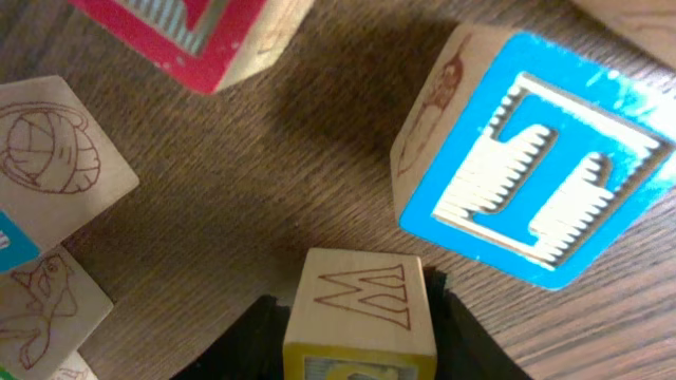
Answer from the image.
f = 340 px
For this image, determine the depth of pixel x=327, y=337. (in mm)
About 68 mm.

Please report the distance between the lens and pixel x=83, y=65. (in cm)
About 7.8 cm.

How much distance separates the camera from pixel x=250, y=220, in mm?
About 92 mm.

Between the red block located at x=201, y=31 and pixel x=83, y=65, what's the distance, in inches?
About 2.2 in.

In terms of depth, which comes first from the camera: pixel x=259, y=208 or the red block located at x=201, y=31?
The red block located at x=201, y=31.

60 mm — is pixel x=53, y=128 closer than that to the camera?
No.

